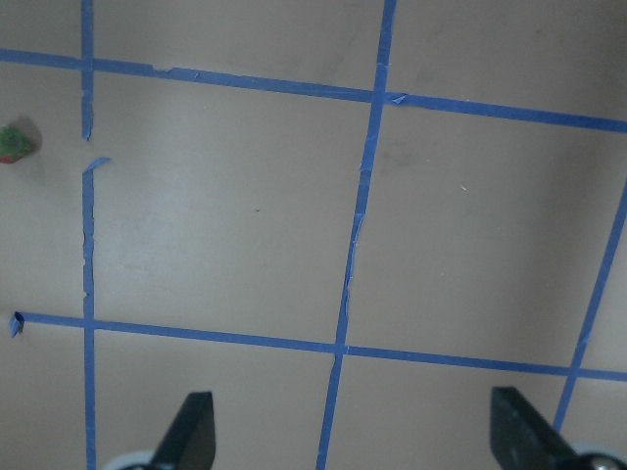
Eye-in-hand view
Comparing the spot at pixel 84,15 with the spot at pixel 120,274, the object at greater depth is the spot at pixel 120,274.
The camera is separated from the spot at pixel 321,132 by 39.0 cm.
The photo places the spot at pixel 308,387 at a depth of 45.7 cm.
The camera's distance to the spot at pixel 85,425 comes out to 46.8 cm.
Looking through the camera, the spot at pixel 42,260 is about 41.9 cm away.
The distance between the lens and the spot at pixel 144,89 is 38.0 cm.
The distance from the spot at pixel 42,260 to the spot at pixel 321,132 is 28.2 cm.
